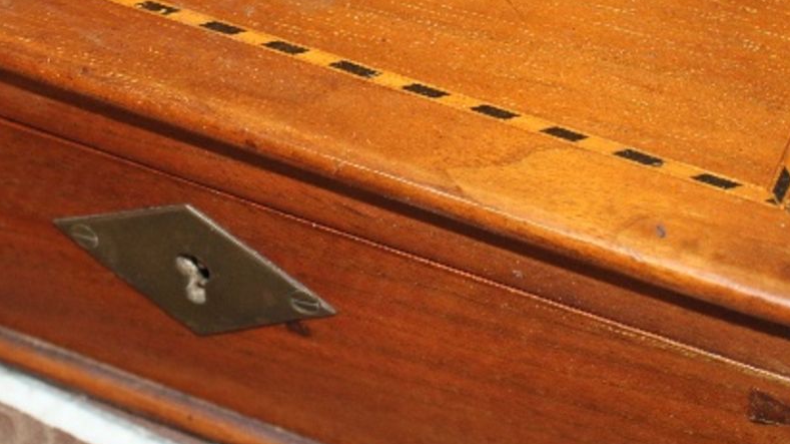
A ruler laid along the diamond-shaped escutcheon would read about 5.4 centimeters.
As the crow flies, the diamond-shaped escutcheon seen at (194, 270) to the wooden box seen at (371, 80) is 5.9 centimeters.
The diamond-shaped escutcheon lies at roughly 62.5 centimeters from the camera.
